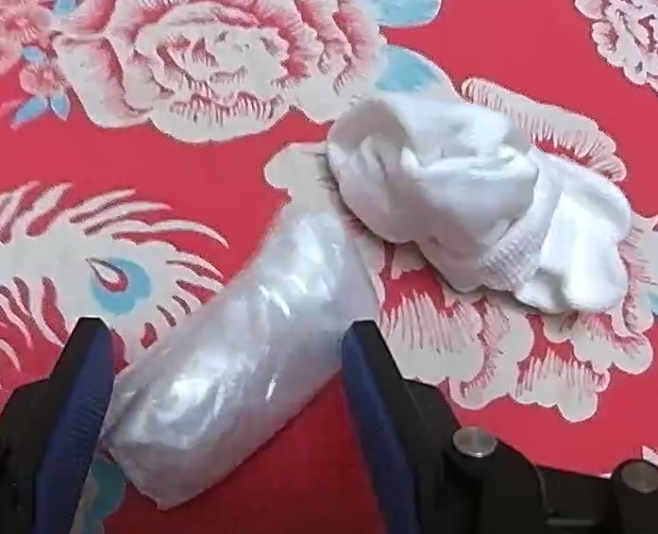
Query: Where in the image can you see the sock?
Result: <479, 203>
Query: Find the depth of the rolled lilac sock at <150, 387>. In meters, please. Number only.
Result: Not found
Query: Say how far the spot at <295, 392> is from the spot at <274, 336>. In meters, please. Number only.
Result: 0.014
Query: Depth-wise, which is further back, the spot at <543, 339> or the spot at <153, 352>?
Result: spot at <543, 339>
